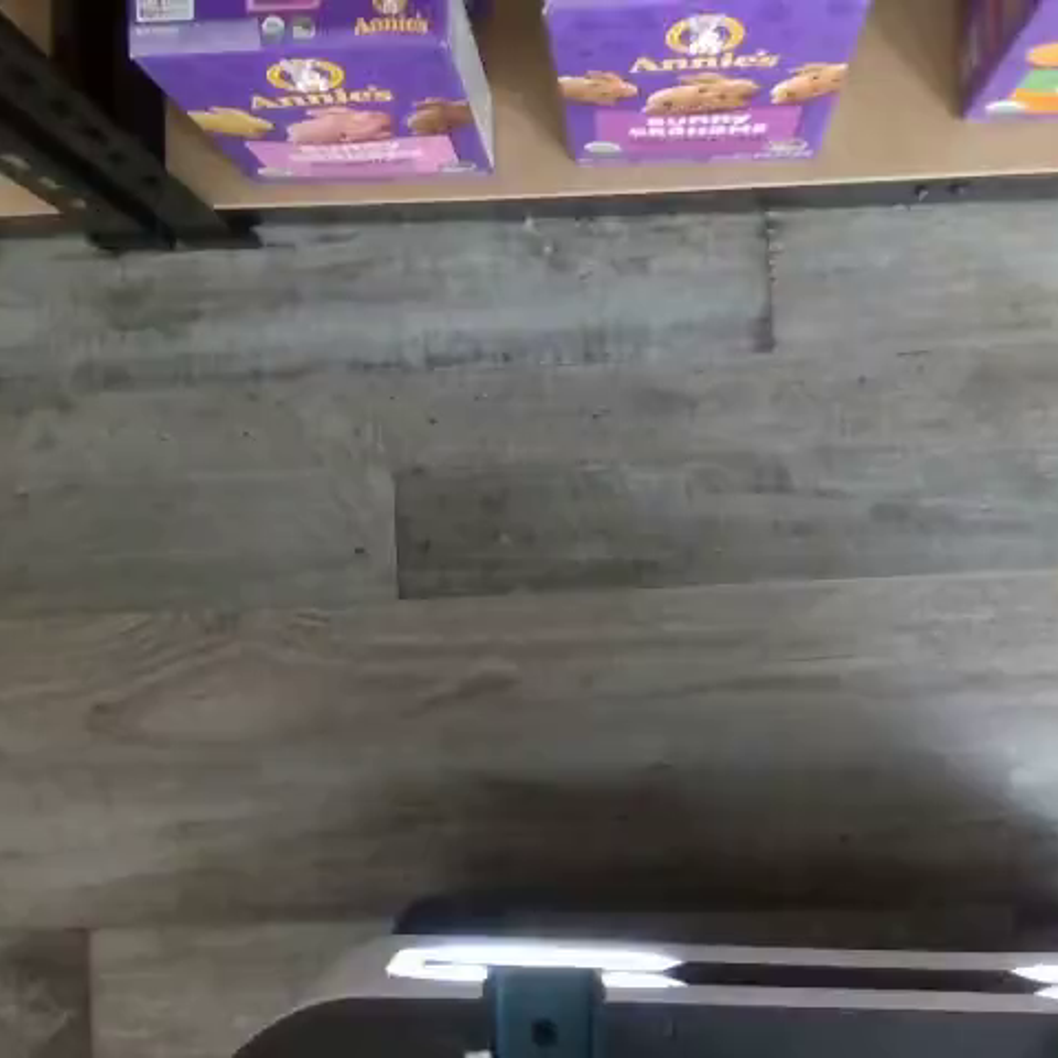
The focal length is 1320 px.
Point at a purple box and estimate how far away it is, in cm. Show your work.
Location: (662, 78)
Opposite edges: (560, 82), (843, 82)
Size in the image = 843 - 560 = 283 px
Actual size: about 13.6 cm
Distance = focal length * actual size / size in the image = 1320 * 13.6 / 283 = 63.4 cm
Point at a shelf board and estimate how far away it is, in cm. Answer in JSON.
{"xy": [898, 131], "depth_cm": 75.4}
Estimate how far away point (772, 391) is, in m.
0.819
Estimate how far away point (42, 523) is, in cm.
84.6
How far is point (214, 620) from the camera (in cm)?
83.6
